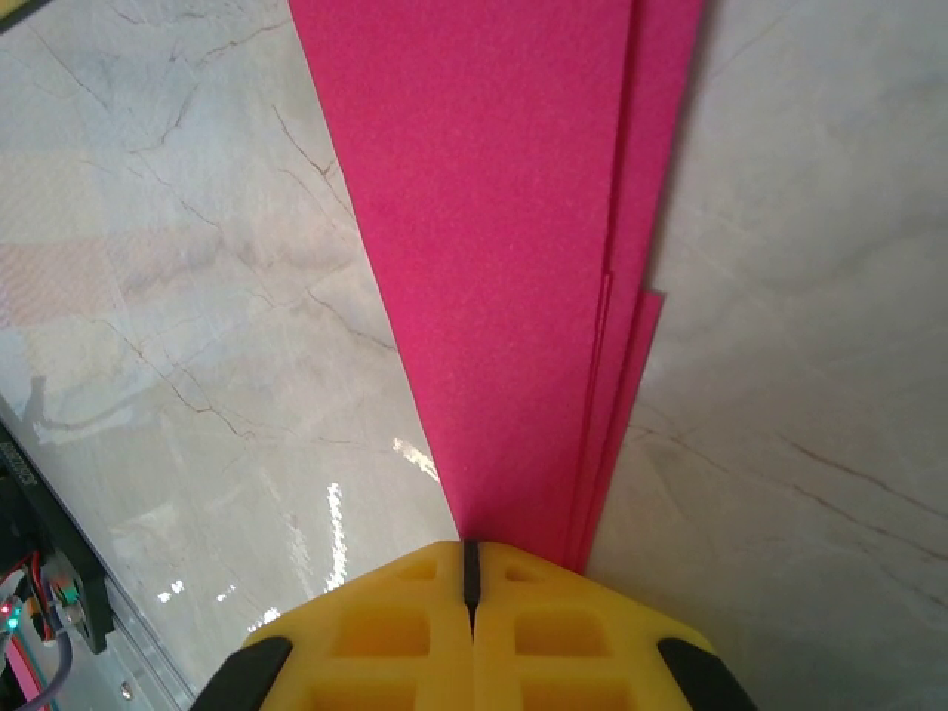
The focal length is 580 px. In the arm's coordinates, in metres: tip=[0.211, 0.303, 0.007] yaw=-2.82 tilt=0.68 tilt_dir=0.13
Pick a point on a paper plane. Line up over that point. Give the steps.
Paper plane: at (504, 252)
Spot straight below the gripper: (486, 567)
Gap right in the picture ≈ 0.006 m
Gap up in the picture ≈ 0.052 m
Picture right, in the arm's axes = (cos(yaw), sin(yaw)) = (cos(-2.82), sin(-2.82)) = (-0.949, -0.316)
Picture up, in the arm's axes = (-sin(yaw), cos(yaw)) = (0.316, -0.949)
Move = gap right × picture right + gap up × picture up = 0.006 × (-0.949, -0.316) + 0.052 × (0.316, -0.949) = (0.011, -0.051) m
Target = tip + move = (0.211, 0.303) + (0.011, -0.051) = (0.222, 0.252) m
Distance to move = √(0.011² + (-0.051)²) = 0.052 m
Lined up already (within 0.02 m)? 0.052 ≥ 0.02, so no
